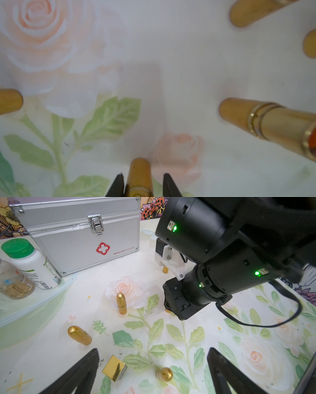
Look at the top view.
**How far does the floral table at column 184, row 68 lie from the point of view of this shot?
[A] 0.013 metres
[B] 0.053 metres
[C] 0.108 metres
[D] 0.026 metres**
C

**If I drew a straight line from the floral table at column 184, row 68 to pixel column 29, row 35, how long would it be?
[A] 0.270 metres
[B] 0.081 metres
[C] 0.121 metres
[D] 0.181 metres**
C

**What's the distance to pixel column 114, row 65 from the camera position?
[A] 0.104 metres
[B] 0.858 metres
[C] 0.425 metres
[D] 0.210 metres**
A

